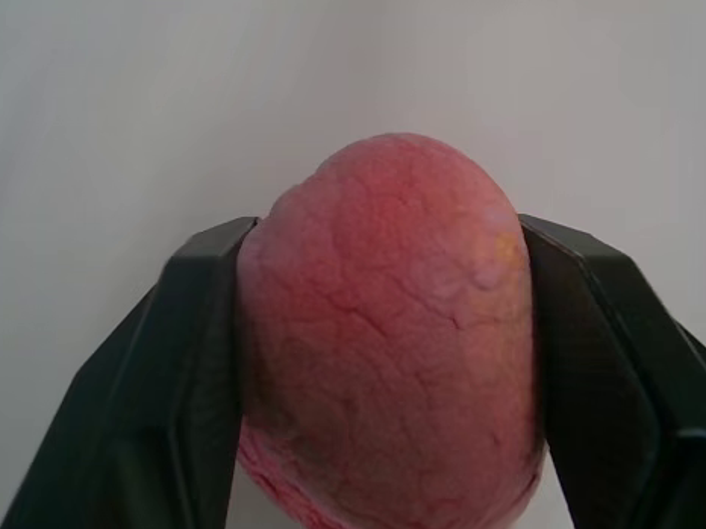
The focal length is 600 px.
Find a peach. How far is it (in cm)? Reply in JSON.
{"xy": [390, 432], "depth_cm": 6.7}
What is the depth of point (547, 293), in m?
0.08
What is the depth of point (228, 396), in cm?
6.9
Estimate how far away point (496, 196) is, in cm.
8.1
